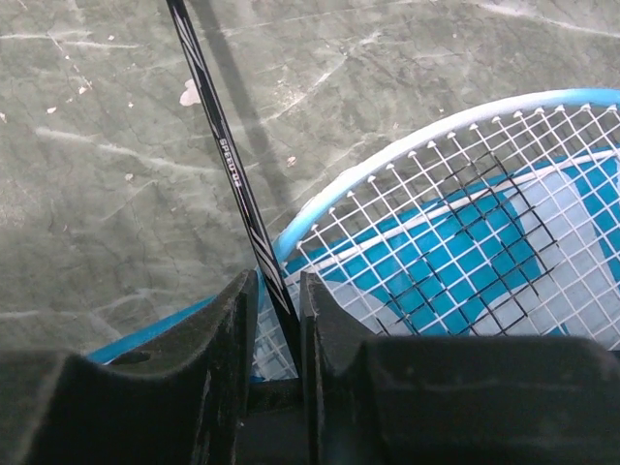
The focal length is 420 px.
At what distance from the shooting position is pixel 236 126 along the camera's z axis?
0.604 ft

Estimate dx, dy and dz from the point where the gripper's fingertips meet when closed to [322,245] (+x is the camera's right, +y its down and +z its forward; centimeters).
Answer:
(1.6, -1.3, 1.5)

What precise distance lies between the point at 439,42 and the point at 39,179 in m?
0.19

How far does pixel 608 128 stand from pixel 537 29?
6.0cm

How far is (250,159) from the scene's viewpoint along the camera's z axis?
0.600 ft

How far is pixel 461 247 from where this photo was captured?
6.55 inches

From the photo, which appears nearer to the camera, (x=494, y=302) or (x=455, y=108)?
(x=494, y=302)

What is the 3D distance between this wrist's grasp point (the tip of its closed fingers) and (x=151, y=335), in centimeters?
5.4

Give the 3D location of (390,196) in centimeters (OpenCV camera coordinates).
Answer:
(3.2, -1.4, 16.8)

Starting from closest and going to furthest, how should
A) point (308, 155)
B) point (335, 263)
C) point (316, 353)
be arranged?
point (316, 353)
point (335, 263)
point (308, 155)

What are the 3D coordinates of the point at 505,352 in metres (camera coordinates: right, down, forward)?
(0.016, 0.010, 0.035)

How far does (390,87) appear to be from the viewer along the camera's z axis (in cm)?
19.2

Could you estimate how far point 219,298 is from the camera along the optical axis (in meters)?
0.12

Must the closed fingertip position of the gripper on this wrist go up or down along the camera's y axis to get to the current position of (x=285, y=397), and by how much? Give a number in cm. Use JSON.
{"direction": "down", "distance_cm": 3.8}

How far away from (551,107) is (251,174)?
0.12m

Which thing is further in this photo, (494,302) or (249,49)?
(249,49)

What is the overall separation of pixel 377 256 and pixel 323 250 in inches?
0.83

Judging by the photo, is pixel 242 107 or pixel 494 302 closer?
pixel 494 302

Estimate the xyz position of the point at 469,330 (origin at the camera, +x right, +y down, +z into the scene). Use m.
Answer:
(0.061, 0.038, 0.163)

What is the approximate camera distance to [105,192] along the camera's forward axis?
0.18 meters

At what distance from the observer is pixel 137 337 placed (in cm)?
15.9

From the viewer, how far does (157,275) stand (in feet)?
0.57

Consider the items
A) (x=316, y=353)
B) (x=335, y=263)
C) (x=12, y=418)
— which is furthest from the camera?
(x=335, y=263)

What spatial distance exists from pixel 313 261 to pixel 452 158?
7.1cm

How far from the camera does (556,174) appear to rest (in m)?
0.17

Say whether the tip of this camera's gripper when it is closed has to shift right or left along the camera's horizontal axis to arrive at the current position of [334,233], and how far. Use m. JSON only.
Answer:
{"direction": "right", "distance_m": 0.021}

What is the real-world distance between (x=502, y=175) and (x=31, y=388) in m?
0.17
